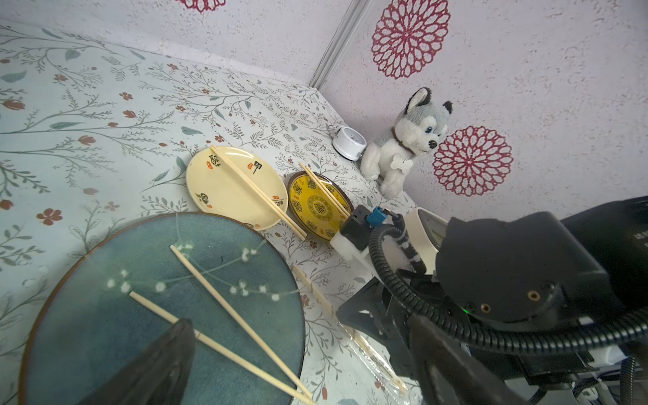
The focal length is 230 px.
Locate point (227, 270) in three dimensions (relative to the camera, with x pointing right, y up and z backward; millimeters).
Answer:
(-90, -73, -254)

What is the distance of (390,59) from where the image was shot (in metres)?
0.670

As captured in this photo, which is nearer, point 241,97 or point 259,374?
point 259,374

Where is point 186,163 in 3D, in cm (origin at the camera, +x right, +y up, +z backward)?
(-17.4, 4.9, -32.4)

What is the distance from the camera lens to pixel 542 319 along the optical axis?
0.374 ft

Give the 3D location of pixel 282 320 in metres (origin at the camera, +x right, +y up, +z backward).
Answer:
(-0.027, -0.123, -0.247)

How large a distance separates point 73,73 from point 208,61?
0.289 meters

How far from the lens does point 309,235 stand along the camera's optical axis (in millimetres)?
364

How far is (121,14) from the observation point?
410mm

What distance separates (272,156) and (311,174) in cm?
8.2

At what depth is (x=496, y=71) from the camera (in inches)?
20.62

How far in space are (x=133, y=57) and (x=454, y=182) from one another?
77.0 centimetres

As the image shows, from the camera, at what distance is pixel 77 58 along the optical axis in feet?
1.095

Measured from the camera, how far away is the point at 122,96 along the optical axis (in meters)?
0.335

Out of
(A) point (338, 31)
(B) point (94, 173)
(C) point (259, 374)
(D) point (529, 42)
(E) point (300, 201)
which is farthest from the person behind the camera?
(A) point (338, 31)

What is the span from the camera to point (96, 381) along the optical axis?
0.158 metres

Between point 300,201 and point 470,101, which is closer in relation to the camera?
point 300,201

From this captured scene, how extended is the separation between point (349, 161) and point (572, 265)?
49.4cm

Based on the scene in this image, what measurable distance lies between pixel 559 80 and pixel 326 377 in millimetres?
681

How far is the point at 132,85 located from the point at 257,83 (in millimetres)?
286

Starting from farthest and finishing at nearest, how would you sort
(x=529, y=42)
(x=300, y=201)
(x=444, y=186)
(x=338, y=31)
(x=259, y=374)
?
1. (x=338, y=31)
2. (x=444, y=186)
3. (x=529, y=42)
4. (x=300, y=201)
5. (x=259, y=374)

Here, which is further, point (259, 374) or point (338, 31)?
point (338, 31)

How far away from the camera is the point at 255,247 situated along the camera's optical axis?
0.274m
